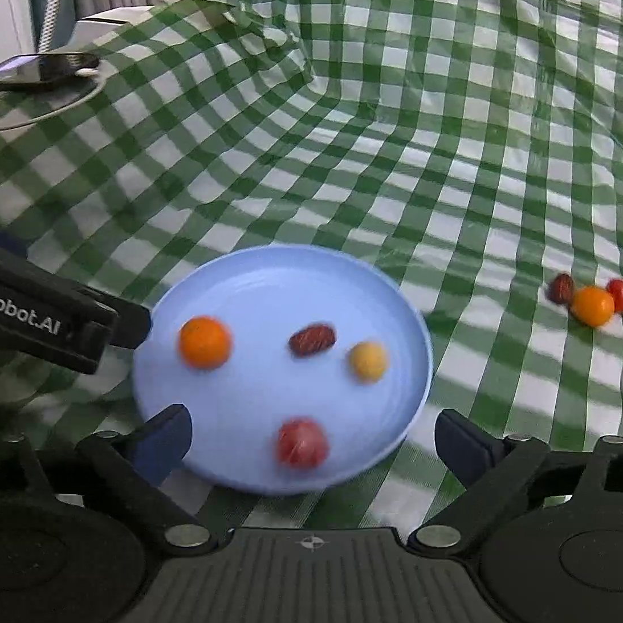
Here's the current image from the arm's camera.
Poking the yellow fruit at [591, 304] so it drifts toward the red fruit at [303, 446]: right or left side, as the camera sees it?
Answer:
right
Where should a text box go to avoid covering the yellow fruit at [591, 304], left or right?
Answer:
left
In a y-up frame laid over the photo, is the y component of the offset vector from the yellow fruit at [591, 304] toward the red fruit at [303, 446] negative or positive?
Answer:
negative
